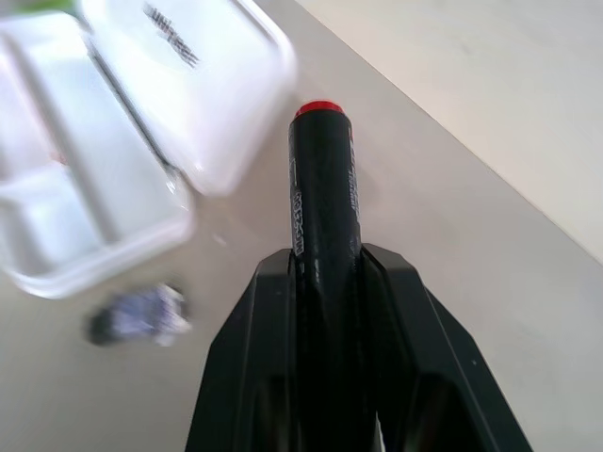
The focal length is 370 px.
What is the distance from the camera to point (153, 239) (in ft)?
0.561

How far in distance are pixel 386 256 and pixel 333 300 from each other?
0.016 meters

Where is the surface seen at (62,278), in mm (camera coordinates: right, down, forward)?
(-100, 22, 154)

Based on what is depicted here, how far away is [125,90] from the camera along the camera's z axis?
0.745 feet

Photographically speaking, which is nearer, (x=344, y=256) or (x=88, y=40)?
(x=344, y=256)

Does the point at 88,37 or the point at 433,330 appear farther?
the point at 88,37

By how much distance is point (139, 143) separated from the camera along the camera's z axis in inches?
8.55

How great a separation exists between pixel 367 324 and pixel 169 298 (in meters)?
0.121

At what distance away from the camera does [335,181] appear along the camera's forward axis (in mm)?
96

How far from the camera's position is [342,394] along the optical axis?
0.071 metres

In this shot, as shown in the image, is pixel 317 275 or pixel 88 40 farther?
pixel 88 40

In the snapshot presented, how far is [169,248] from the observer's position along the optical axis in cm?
18.3

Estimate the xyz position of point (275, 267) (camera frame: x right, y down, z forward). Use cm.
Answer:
(-0.5, 0.9, 8.1)

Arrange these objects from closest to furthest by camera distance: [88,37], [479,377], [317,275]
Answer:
[479,377]
[317,275]
[88,37]

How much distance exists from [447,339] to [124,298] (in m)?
0.151

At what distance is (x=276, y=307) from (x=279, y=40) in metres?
0.123

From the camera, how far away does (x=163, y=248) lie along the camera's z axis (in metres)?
0.180

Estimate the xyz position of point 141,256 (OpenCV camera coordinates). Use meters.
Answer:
(-0.074, 0.015, 0.175)

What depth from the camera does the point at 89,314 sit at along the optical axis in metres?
0.163

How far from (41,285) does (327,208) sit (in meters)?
0.137

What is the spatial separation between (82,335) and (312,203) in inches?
5.05

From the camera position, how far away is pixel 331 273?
0.273 feet

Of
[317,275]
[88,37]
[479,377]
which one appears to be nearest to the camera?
[479,377]
